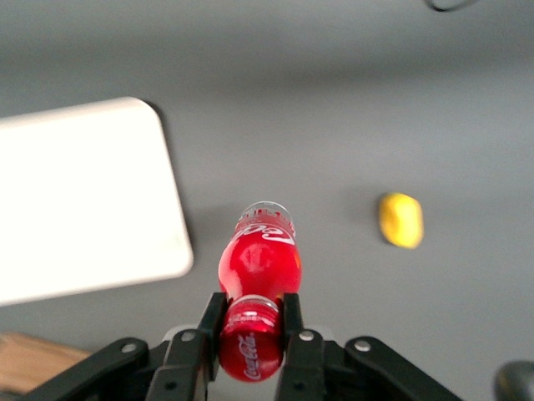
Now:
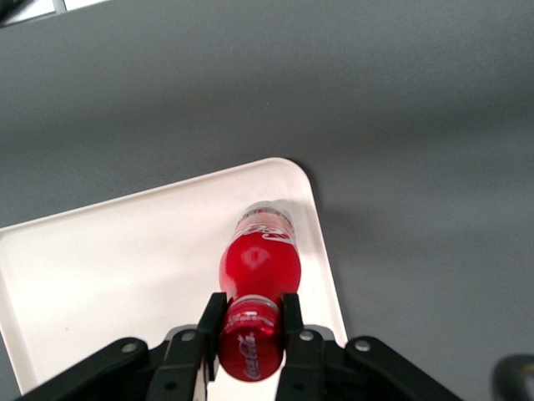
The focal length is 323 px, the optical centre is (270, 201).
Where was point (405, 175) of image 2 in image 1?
[225, 122]
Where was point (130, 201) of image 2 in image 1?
[27, 125]
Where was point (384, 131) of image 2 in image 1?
[211, 90]
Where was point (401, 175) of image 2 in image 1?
[222, 121]
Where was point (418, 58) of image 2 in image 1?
[235, 41]
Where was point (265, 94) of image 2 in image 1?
[129, 55]
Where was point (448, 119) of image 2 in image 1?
[254, 86]
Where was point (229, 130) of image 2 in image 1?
[102, 79]
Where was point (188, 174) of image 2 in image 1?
[72, 108]
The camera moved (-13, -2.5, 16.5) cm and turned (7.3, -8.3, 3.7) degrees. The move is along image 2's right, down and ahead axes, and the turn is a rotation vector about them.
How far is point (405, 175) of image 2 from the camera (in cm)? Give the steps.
In image 1: (225, 122)
Lens distortion: small
With the camera's turn undone = (225, 122) rotated by (-7.3, 8.3, -3.7) degrees = (269, 167)
Disparity in x = 269 - 405 = -136 px
Pixels from centre = 269 - 270 = -1 px
Depth = (focal length × move right - pixels from centre × move ahead) / disparity = (323 × (-13) - (-1) × 16.5) / (-136) = (-4199 - (-16.5)) / (-136) = -4182.5 / (-136) = 30.8 cm
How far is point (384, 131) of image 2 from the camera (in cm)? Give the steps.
In image 1: (211, 90)
Lens distortion: small
With the camera's turn undone = (211, 90) rotated by (-7.3, 8.3, -3.7) degrees = (254, 138)
Disparity in x = 254 - 384 = -130 px
Pixels from centre = 254 - 270 = -16 px
Depth = (focal length × move right - pixels from centre × move ahead) / disparity = (323 × (-13) - (-16) × 16.5) / (-130) = (-4199 - (-264)) / (-130) = -3935 / (-130) = 30.3 cm
